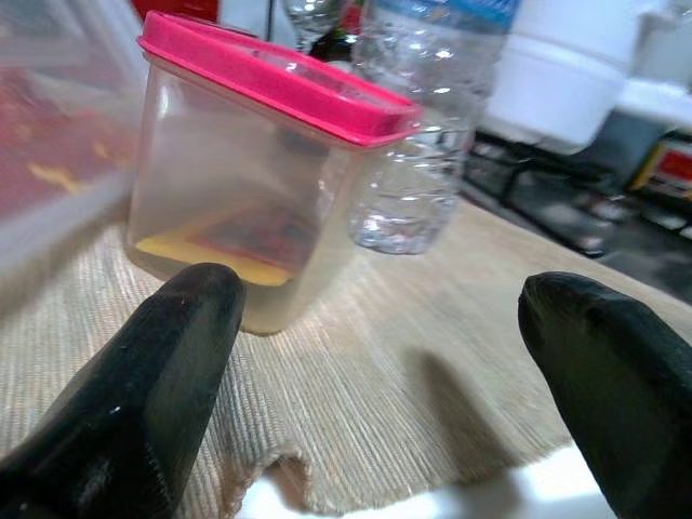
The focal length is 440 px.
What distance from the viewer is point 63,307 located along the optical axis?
0.365 feet

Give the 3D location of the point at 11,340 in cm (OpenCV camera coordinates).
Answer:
(-7.5, 2.0, 9.7)

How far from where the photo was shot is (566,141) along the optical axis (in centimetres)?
47.1

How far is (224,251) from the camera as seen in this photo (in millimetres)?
135

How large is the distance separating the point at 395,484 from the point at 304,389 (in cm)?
3.0

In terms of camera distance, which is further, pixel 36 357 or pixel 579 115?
pixel 579 115

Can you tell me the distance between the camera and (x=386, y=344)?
0.132 metres

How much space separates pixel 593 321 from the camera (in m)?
0.075

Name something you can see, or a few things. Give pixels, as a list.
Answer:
- pink-lidded container (254, 178)

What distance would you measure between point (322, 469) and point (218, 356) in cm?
3.2

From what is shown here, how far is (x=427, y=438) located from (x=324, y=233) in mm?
61

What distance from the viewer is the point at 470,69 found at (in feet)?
0.610

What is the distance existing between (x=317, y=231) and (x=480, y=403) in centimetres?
6.6

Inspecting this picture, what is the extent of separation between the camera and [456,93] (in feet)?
0.616

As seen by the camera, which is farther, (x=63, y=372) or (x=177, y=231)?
(x=177, y=231)

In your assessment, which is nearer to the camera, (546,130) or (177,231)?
(177,231)

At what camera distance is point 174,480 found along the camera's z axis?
0.067 meters

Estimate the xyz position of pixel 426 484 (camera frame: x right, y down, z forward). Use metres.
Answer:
(0.018, 0.051, 0.095)
